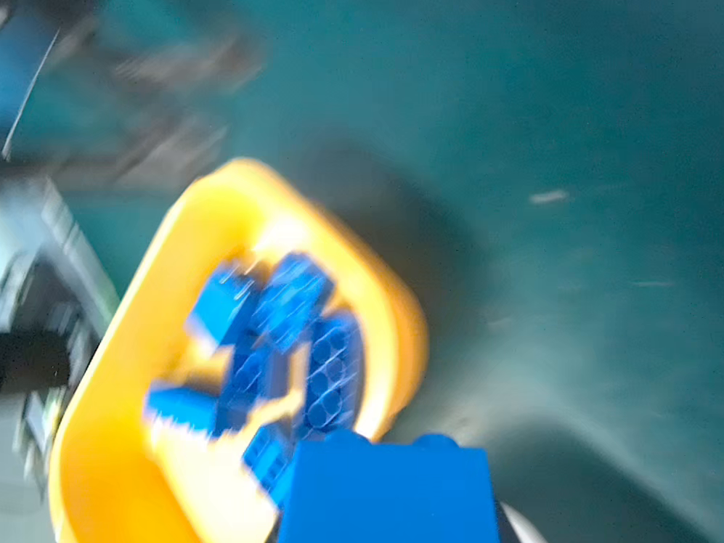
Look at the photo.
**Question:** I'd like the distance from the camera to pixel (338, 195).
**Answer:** 11.8 inches

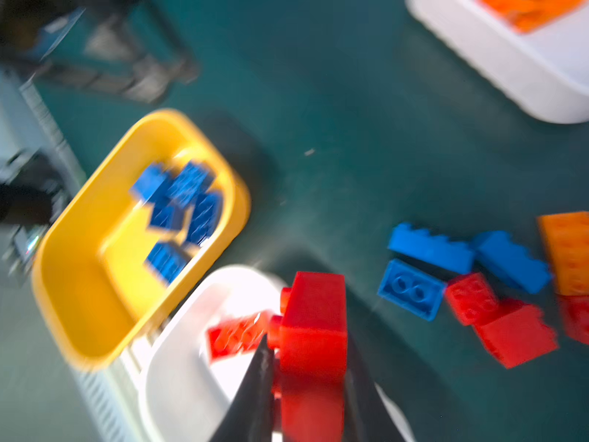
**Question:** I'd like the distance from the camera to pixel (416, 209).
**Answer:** 9.8 inches

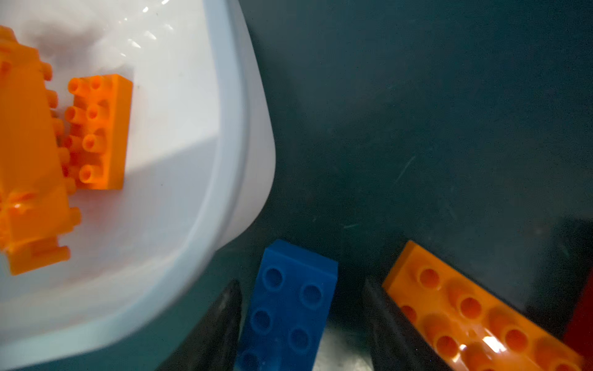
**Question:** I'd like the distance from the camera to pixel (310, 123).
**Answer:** 4.4 inches

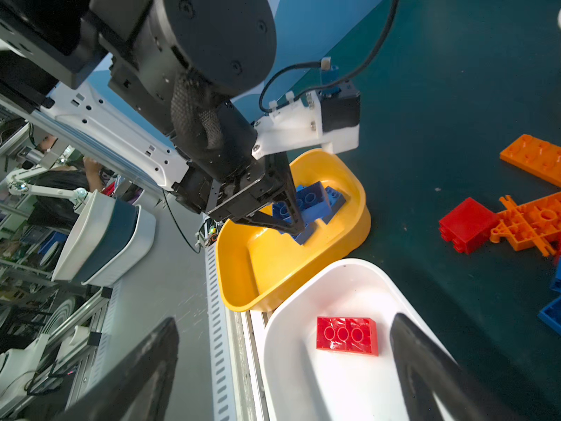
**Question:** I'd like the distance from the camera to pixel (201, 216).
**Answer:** 24.0 inches

